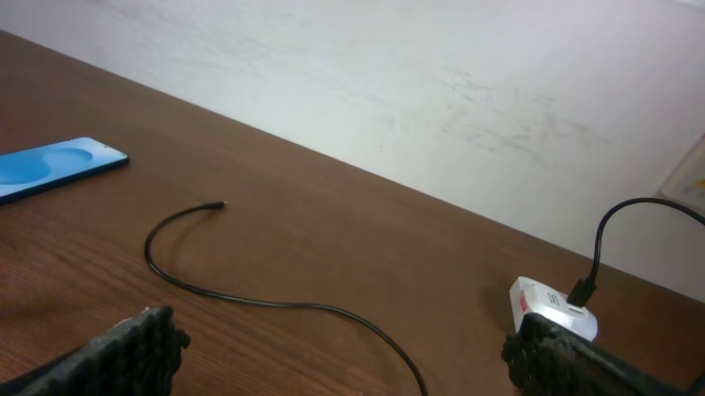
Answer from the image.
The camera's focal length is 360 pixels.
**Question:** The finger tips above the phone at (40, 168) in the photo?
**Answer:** no

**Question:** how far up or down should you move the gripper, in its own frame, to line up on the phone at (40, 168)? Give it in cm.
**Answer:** 5.8cm down

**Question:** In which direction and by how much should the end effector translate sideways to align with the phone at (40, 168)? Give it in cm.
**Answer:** 33.0cm left

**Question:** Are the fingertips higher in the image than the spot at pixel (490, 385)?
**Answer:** yes

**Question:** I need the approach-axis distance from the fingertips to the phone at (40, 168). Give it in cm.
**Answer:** ~28.0cm

